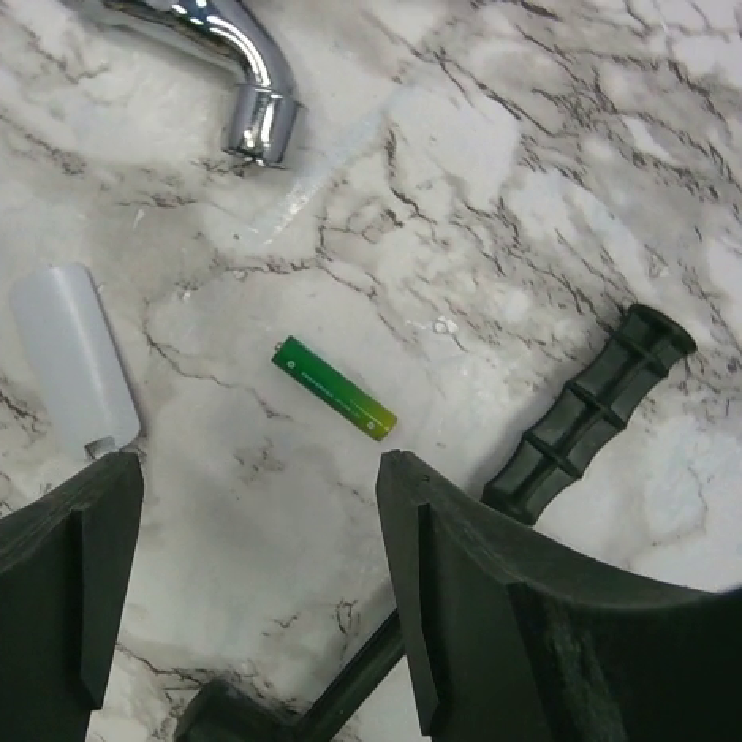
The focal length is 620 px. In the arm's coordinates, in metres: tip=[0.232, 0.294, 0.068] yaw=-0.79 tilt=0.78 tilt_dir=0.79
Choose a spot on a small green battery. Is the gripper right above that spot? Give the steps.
Small green battery: pixel (291, 356)
Going straight down, the gripper lands at: (267, 428)
Gap right in the picture: about 0.008 m
Gap up in the picture: about 0.023 m
Picture right, in the arm's axes = (cos(yaw), sin(yaw)) = (cos(-0.79), sin(-0.79)) = (0.704, -0.710)
Picture up, in the arm's axes = (-sin(yaw), cos(yaw)) = (0.710, 0.704)
Move = gap right * picture right + gap up * picture up = 0.008 * (0.704, -0.710) + 0.023 * (0.710, 0.704) = (0.022, 0.011) m
New position = tip + move = (0.232, 0.294) + (0.022, 0.011) = (0.254, 0.305) m
Length of the move = sqrt(0.022^2 + 0.011^2) = 0.025 m
Lined up (within 0.02 m)? 0.025 >= 0.02, so no
